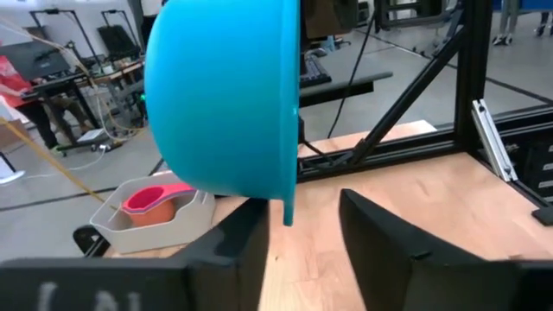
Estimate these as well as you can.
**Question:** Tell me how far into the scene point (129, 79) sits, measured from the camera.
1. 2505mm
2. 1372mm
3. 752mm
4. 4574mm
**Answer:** 4

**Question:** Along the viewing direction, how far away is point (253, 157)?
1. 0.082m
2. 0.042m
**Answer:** 1

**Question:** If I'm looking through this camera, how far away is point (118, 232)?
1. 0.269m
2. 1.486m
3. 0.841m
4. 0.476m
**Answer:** 4

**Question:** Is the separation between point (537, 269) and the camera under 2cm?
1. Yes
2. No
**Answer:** 2

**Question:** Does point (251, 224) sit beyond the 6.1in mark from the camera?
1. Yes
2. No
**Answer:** 2

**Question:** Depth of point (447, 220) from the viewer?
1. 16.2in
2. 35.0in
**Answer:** 1

